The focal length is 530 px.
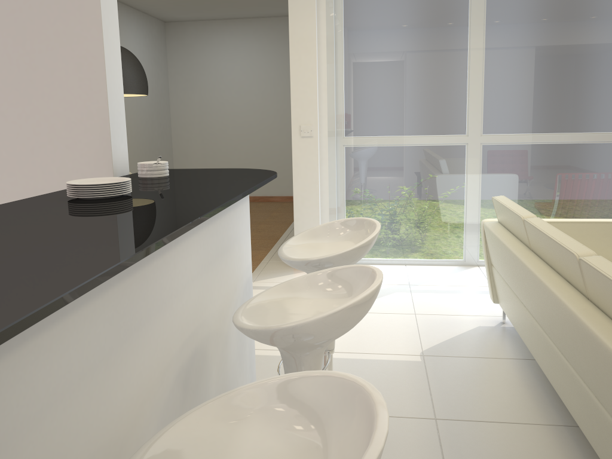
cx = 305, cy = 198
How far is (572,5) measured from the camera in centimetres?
472

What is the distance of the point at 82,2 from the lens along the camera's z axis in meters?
2.32

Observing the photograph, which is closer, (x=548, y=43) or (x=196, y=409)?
(x=196, y=409)

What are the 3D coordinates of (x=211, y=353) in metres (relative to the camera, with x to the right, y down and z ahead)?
(-0.33, 0.54, 1.83)

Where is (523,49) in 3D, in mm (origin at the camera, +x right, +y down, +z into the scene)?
(1983, -1360, 4830)

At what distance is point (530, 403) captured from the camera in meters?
2.69

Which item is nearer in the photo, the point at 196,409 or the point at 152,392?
the point at 196,409

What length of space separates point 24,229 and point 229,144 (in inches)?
326

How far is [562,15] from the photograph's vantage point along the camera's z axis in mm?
4743

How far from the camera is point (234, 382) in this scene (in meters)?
2.12

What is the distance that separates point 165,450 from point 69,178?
1.83 m

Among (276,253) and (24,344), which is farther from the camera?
(276,253)

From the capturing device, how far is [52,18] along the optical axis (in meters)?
2.35

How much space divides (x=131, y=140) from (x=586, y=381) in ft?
23.8

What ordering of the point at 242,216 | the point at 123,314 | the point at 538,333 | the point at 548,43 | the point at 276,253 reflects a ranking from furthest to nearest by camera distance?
the point at 276,253 → the point at 548,43 → the point at 538,333 → the point at 242,216 → the point at 123,314

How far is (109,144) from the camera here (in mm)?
2403

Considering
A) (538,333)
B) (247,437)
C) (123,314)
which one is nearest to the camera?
(247,437)

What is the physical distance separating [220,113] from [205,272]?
7.92 metres

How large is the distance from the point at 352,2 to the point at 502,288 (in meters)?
3.01

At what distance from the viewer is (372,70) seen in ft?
16.5

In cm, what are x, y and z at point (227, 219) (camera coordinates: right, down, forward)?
(-30, 8, 202)

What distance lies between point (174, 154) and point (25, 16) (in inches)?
290

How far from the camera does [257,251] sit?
19.6 ft
